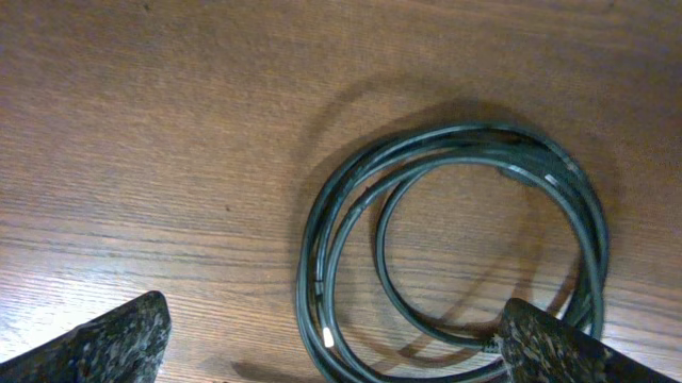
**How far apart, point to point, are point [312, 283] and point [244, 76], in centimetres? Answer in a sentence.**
As the crow flies, point [312, 283] to point [244, 76] is 12.0 centimetres.

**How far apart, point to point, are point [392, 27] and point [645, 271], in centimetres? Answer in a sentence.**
As the crow flies, point [392, 27] to point [645, 271] is 20.6 centimetres.

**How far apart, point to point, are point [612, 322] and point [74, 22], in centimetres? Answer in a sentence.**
As the crow flies, point [612, 322] to point [74, 22] is 35.2 centimetres.

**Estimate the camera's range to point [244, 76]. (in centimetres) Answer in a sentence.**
From where the picture was taken, point [244, 76] is about 18.8 centimetres away.

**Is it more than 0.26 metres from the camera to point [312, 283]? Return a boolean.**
false

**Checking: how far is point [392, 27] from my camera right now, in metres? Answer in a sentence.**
From where the picture was taken, point [392, 27] is about 0.186 metres away.

